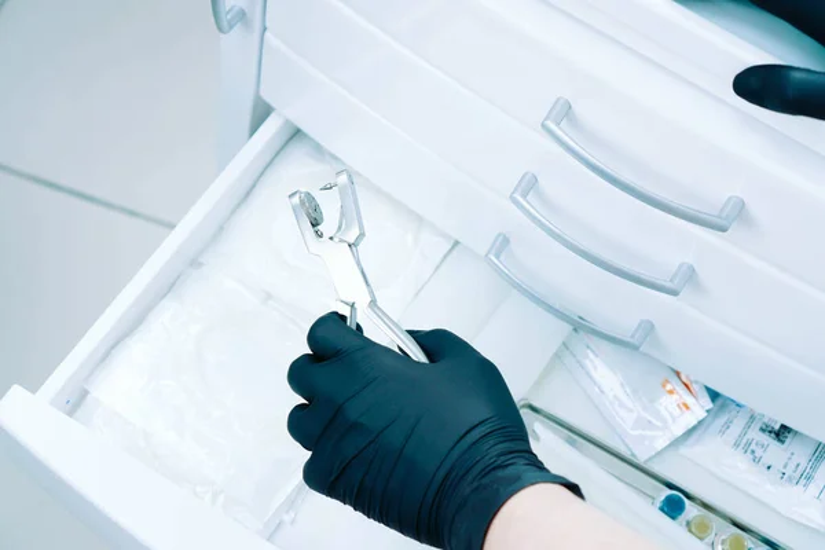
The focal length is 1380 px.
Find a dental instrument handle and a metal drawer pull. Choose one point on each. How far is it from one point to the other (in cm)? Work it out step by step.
Dental instrument handle: at (395, 333), depth: about 82.7 cm
Metal drawer pull: at (629, 184), depth: about 79.7 cm
Difference across the image: about 16.1 cm
Depth difference = 82.7 - 79.7 = 3.0 cm
Straight-line distance = sqrt(difference across the image^2 + depth difference^2) = sqrt(16.1^2 + 3.0^2) = 16.4 cm
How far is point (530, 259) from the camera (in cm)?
97.3
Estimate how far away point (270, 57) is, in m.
0.985
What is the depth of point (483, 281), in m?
1.058
